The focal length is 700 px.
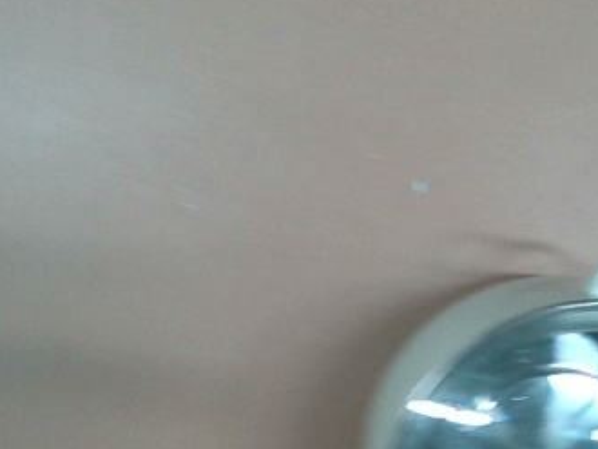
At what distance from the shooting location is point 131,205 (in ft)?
1.645

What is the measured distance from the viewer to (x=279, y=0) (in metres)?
0.493

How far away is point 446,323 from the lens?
0.431 m

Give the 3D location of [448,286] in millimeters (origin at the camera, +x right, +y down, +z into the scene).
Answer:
(103, 43, 477)

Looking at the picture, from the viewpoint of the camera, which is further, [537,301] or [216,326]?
[216,326]

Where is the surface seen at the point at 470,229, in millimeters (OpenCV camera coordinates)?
(118, 3, 476)

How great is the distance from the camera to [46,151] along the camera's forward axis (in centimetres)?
50.8

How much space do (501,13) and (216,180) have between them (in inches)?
8.73

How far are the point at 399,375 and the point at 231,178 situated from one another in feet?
0.575

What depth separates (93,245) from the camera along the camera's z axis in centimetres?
50.4

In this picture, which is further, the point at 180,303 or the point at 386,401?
the point at 180,303

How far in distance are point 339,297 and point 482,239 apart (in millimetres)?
107

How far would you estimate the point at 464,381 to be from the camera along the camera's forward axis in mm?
363

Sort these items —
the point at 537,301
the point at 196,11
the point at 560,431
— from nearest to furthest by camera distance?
the point at 537,301
the point at 560,431
the point at 196,11

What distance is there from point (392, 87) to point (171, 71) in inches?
5.80

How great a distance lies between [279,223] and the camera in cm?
49.0

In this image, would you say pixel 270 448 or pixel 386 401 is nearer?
pixel 386 401

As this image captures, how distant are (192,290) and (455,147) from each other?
204 millimetres

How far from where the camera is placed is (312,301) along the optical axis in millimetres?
487

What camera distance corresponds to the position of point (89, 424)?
50.2 cm

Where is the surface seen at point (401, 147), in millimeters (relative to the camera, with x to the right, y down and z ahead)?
(70, -52, 482)

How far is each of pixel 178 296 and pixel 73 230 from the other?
0.082 meters

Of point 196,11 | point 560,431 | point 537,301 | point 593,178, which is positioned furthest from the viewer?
point 196,11
